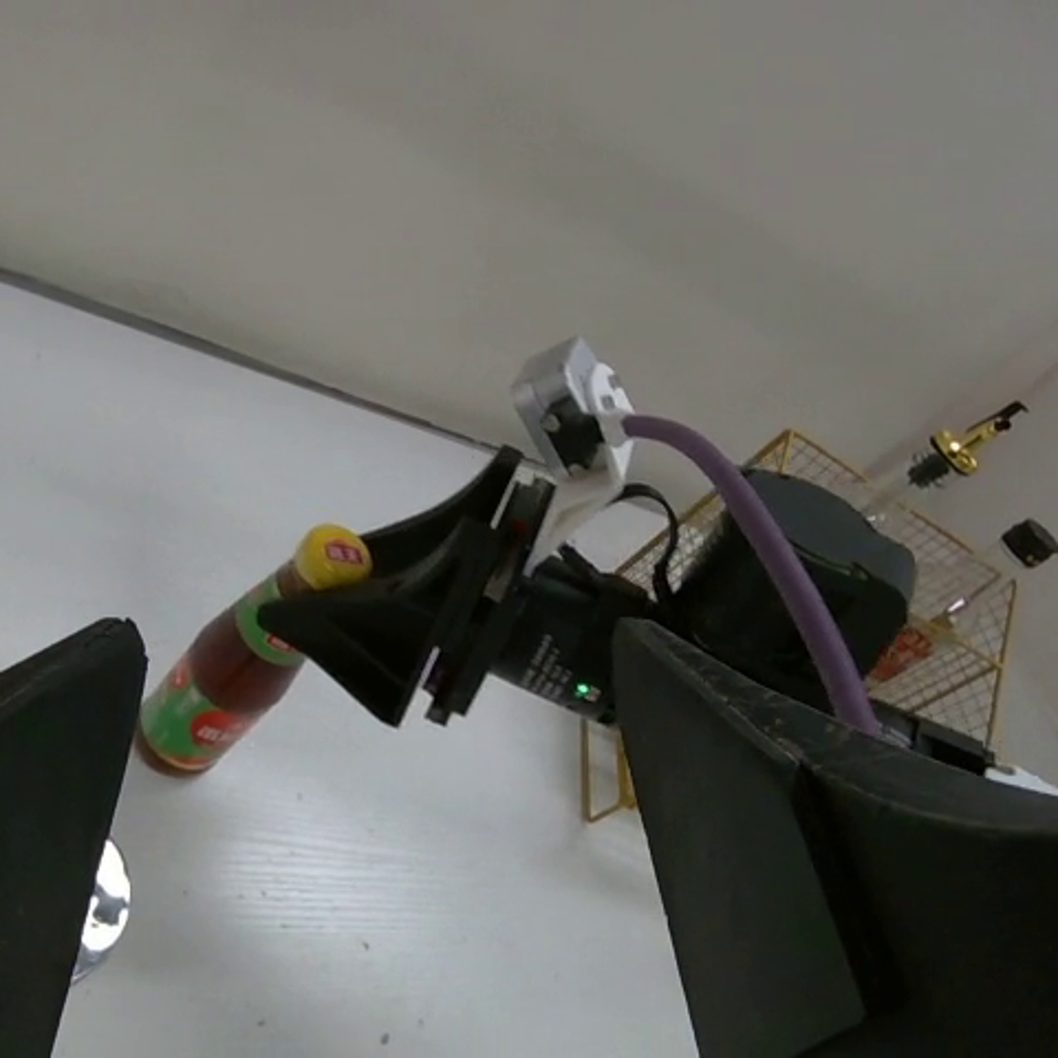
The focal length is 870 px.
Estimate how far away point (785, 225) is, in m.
0.70
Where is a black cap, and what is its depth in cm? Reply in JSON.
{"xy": [1028, 538], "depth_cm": 61.0}
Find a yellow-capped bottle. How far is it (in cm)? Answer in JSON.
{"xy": [234, 673], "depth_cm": 42.2}
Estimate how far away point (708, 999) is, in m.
0.10
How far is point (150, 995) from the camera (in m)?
0.41
